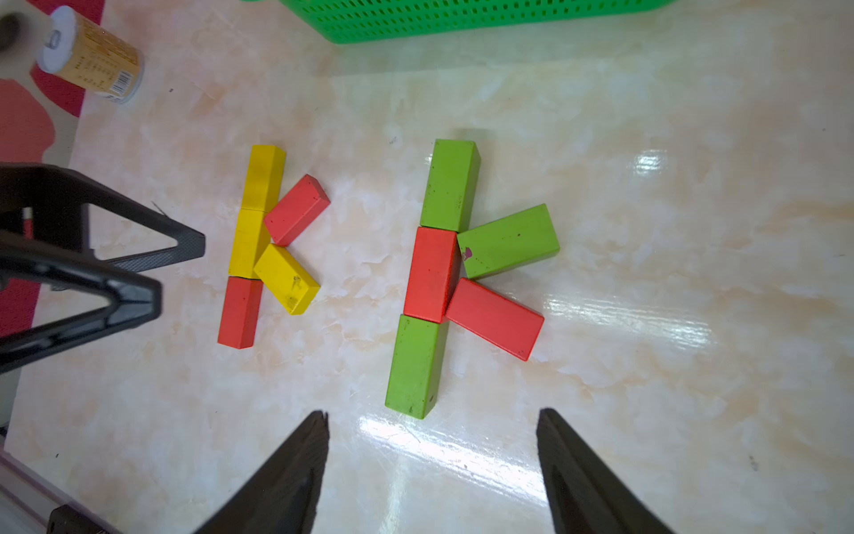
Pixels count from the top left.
Input: To grasp the red block located at [494, 319], what opening width is needed? [inches]
Output: approx. 1.1 inches
Input: What's the end-to-end length of the green block located at [508, 241]? [inches]
Output: approx. 2.3 inches
Input: How much distance separates the camera from the green-red-green column? [inches]
Output: approx. 8.0 inches
Input: What's the range from the camera to the green block located at [508, 241]? [inches]
Output: approx. 7.5 inches
